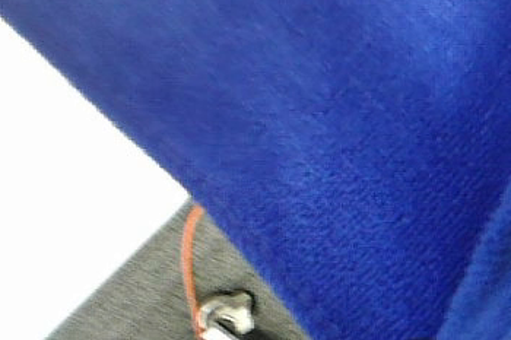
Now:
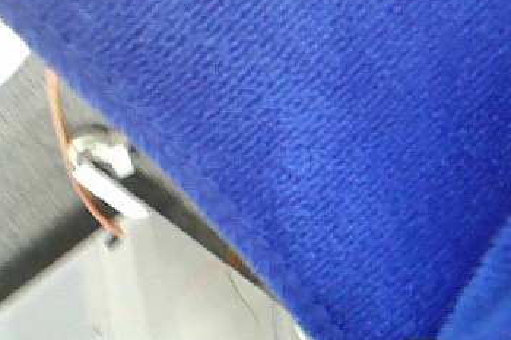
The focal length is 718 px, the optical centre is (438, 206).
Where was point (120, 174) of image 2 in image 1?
[241, 331]
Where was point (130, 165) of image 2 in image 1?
[249, 322]
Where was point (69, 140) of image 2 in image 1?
[199, 306]
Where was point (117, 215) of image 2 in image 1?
out of view
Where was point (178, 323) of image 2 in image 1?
out of view
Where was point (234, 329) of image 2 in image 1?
out of view
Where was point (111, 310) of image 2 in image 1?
out of view
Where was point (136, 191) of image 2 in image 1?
out of view
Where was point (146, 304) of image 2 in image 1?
out of view
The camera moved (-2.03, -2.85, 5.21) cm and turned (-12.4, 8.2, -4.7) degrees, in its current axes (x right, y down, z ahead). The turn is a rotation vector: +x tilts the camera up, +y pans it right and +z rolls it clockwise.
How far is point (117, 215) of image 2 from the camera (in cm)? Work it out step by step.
Match in image 1: out of view, so can't triangulate
Depth by eye: about 95.0 cm
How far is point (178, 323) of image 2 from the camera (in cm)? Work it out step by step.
Match in image 1: out of view, so can't triangulate
Depth by eye: about 86.0 cm
